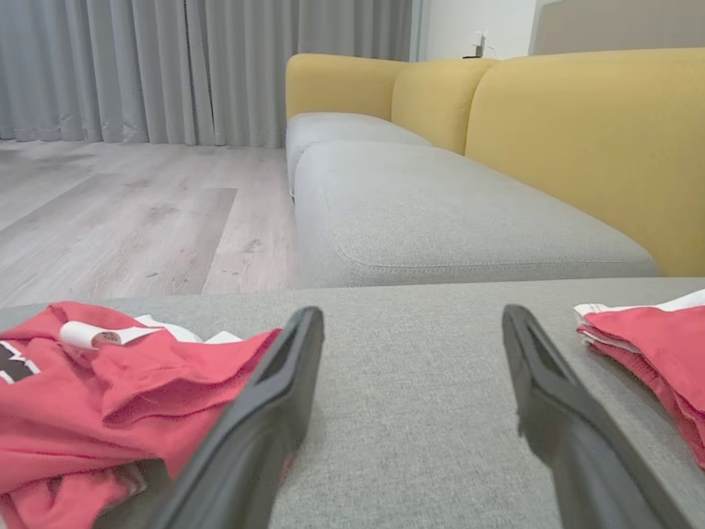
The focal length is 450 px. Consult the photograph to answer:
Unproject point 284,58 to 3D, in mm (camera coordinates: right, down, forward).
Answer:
(-484, -1501, 3429)

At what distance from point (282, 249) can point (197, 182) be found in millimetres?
1053

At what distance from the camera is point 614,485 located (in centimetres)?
5.8

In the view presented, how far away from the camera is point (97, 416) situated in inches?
7.72

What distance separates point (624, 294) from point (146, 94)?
3.62 meters

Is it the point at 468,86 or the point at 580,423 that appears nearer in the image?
the point at 580,423

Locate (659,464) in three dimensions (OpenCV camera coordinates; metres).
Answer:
(0.165, 0.108, 0.215)

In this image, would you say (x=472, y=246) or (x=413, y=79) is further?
(x=413, y=79)

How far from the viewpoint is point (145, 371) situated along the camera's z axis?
0.21 meters

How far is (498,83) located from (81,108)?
306.8 cm

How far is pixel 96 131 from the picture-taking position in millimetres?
3432

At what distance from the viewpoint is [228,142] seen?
358.6cm

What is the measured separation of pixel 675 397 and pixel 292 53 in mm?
3625

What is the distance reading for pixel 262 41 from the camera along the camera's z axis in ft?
11.06

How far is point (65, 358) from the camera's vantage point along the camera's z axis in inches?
9.25

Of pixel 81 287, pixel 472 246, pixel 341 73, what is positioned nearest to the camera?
pixel 472 246

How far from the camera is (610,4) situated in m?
1.30

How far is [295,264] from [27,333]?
3.887 ft

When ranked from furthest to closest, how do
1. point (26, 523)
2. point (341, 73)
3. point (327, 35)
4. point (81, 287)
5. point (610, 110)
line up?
point (327, 35) > point (341, 73) > point (81, 287) > point (610, 110) > point (26, 523)

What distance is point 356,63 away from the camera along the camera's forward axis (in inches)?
106.92

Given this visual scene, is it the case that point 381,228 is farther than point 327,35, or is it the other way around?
point 327,35

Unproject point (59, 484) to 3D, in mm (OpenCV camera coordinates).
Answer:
(-116, 88, 186)

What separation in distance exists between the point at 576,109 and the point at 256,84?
2915 millimetres
